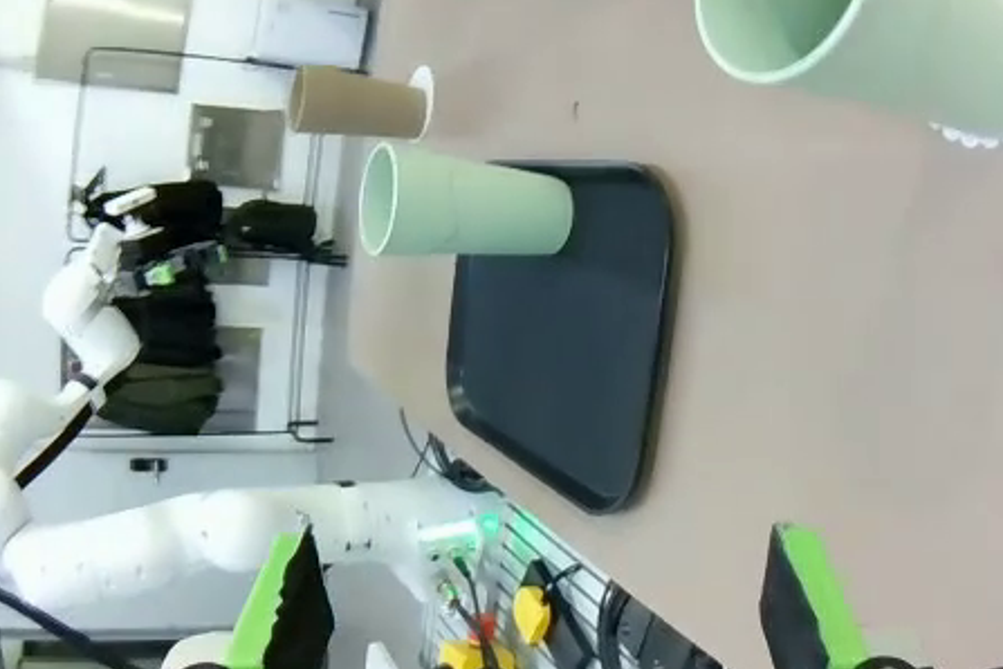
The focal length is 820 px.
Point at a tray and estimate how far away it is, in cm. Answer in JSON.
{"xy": [568, 344], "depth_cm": 66.1}
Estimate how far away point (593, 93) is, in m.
0.65
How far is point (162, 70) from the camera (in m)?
3.83
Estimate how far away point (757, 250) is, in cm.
48.1
